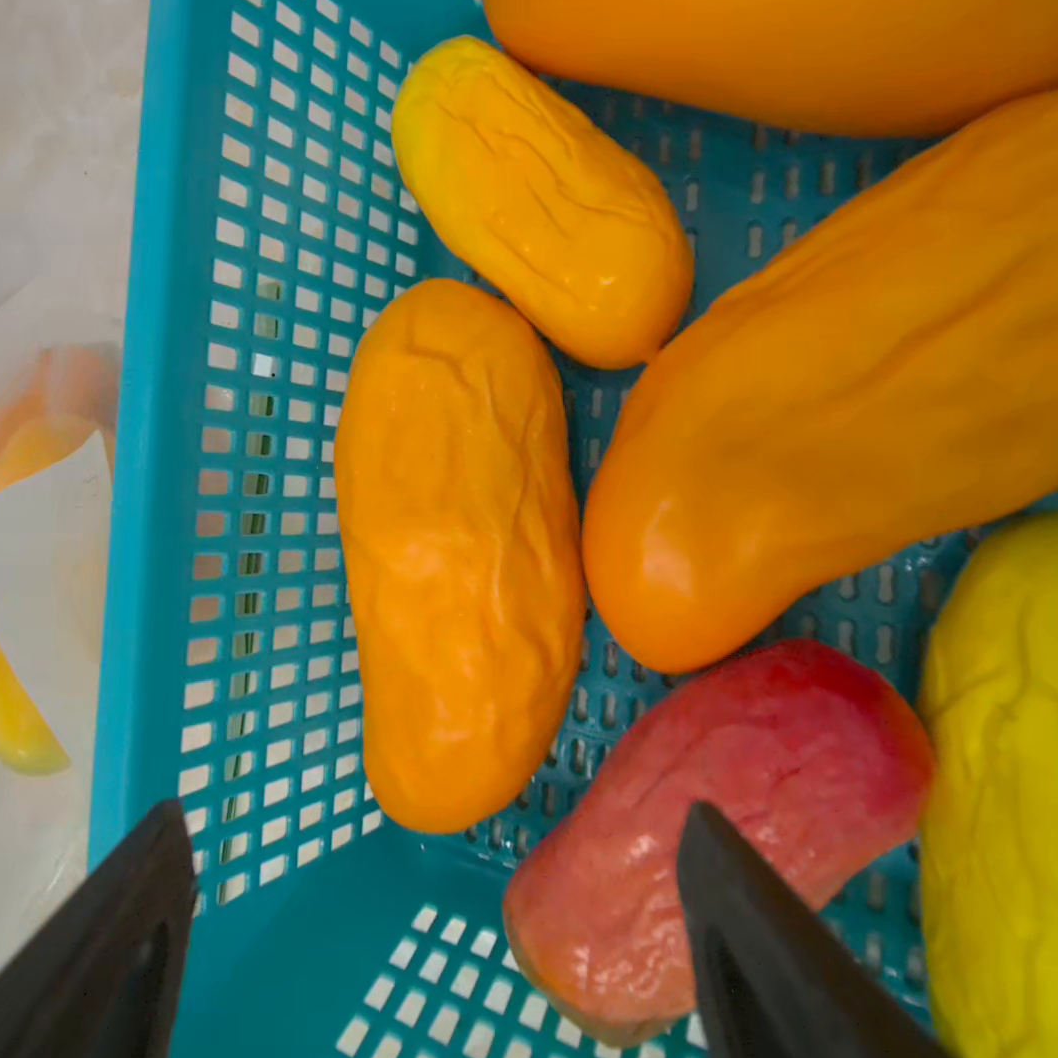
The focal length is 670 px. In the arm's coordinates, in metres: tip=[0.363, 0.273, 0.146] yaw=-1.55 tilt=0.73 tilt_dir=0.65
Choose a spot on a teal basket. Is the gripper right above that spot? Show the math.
Teal basket: pixel (131, 414)
Spot straight below the gripper: (639, 686)
Gap right in the picture ≈ -0.101 m
Gap up in the picture ≈ 0.069 m
Picture right, in the arm's axes = (cos(yaw), sin(yaw)) = (cos(-1.55), sin(-1.55)) = (0.021, -1.000)
Picture up, in the arm's axes = (-sin(yaw), cos(yaw)) = (1.000, 0.021)
Move = gap right × picture right + gap up × picture up = -0.101 × (0.021, -1.000) + 0.069 × (1.000, 0.021) = (0.067, 0.102) m
New position = tip + move = (0.363, 0.273) + (0.067, 0.102) = (0.430, 0.375) m
Length of the move = √(0.067² + 0.102²) = 0.122 m
Lined up (within 0.02 m)? 0.122 ≥ 0.02, so no
